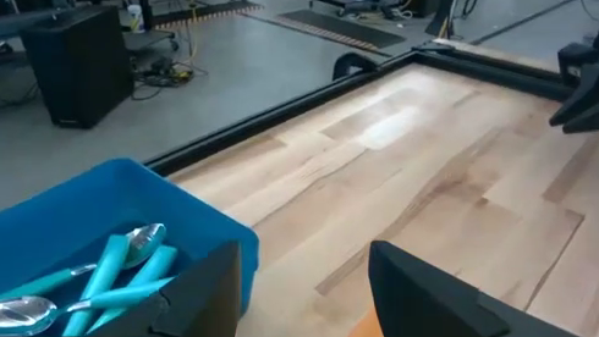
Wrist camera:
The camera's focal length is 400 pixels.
Along the camera's viewing axis, the spot at pixel (280, 297) is 31.8 cm out.
The extra depth of the spot at pixel (372, 150) over the spot at pixel (485, 247) is 13.7 cm.
The camera is separated from the spot at pixel (529, 32) by 349.6 cm.
A straight line from the spot at pixel (280, 297) to the spot at pixel (287, 199) would be 12.9 cm long.
The z-distance from the camera to the spot at pixel (424, 29) is 385.6 cm.
The distance from the camera to the spot at pixel (287, 199) comes out to 42.6 cm.
